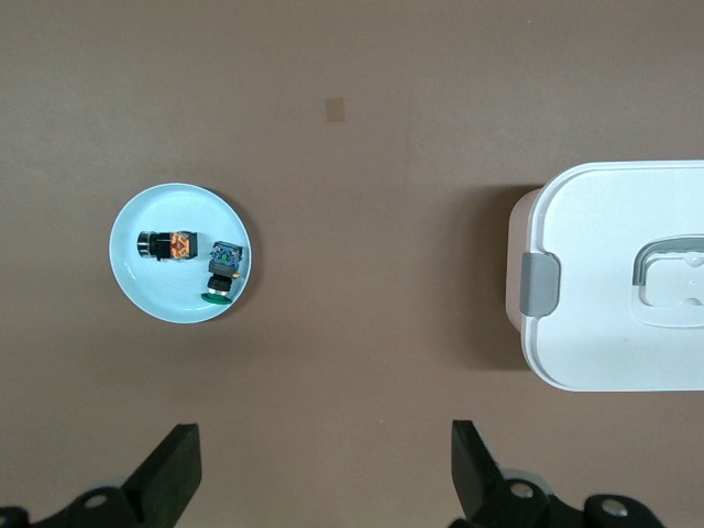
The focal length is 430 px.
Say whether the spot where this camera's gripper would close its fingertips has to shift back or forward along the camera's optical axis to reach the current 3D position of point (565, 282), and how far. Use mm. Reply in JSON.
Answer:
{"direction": "forward", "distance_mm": 258}

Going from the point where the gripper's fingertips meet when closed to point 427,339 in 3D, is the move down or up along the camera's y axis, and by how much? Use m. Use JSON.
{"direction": "down", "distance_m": 0.036}

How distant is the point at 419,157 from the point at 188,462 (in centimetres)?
48.4

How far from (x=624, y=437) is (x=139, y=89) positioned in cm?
82.5

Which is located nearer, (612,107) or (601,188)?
(601,188)

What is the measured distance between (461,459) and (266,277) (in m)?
0.475

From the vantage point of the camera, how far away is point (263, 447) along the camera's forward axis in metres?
0.621

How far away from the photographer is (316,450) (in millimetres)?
622

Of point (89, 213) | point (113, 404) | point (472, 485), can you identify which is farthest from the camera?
point (113, 404)

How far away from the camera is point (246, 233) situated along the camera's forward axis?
22.19 inches

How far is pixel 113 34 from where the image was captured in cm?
52.7

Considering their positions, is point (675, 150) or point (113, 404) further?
point (113, 404)

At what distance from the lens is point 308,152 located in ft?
1.812

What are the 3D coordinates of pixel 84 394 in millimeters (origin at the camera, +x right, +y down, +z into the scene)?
(-389, 180, 606)

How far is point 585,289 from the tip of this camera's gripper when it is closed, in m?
0.356

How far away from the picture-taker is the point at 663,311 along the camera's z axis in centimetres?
42.7

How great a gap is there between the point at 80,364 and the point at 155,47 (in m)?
0.441

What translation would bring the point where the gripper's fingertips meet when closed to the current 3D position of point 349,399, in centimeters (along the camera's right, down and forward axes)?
(0.1, 12.5, 44.4)

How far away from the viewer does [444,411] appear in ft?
2.008

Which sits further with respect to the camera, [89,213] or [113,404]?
[113,404]

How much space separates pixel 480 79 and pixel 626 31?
190mm

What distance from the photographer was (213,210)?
1.841 feet

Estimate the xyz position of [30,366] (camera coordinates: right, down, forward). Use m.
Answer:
(-0.461, 0.139, 0.599)

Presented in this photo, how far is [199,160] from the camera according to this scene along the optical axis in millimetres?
554

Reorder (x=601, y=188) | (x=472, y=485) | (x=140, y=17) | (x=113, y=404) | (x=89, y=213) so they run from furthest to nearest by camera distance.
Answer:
(x=113, y=404), (x=89, y=213), (x=140, y=17), (x=601, y=188), (x=472, y=485)

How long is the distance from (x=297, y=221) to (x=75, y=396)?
16.13 inches

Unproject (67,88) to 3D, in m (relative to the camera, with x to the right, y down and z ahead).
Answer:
(-0.367, -0.230, 0.538)
